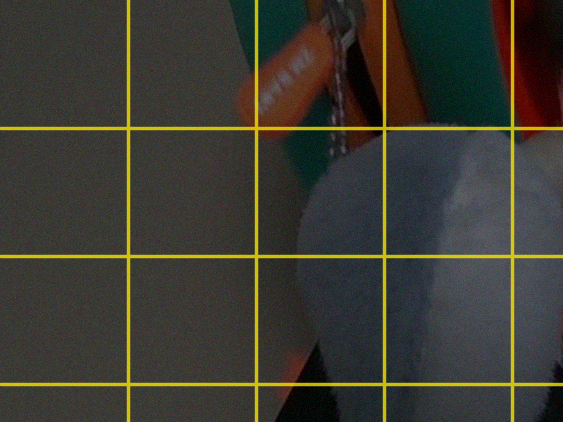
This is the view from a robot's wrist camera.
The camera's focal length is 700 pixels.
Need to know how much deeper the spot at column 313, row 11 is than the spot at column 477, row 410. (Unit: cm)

The spot at column 313, row 11 is farther from the camera than the spot at column 477, row 410 by 8.0 cm.

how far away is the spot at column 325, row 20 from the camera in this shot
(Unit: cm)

The photo places the spot at column 325, row 20 at a depth of 15.1 cm.

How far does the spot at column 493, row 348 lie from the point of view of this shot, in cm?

Seen from the camera, the spot at column 493, row 348 lies at a depth of 7.8 cm.

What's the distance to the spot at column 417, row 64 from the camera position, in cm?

The spot at column 417, row 64 is at a depth of 15.1 cm.

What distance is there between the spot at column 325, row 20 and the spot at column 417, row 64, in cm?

The estimated distance from the spot at column 417, row 64 to the spot at column 325, row 20 is 2.1 cm.

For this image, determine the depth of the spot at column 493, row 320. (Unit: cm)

From the viewpoint of this photo, the spot at column 493, row 320 is 7.8 cm away.

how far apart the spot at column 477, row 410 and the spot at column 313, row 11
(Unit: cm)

A straight line from the spot at column 477, row 410 to the spot at column 313, row 11 would be 10.5 cm long.

